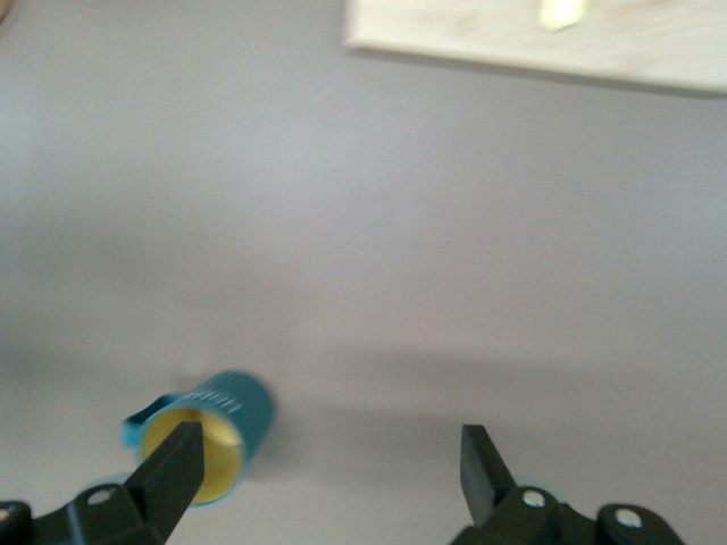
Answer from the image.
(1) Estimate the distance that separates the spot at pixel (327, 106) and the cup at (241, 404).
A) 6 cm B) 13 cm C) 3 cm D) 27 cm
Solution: D
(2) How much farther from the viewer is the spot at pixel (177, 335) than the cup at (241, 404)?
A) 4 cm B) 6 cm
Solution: B
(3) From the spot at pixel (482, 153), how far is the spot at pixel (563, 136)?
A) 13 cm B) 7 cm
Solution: B
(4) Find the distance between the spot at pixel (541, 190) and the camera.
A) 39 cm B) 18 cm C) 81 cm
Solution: A
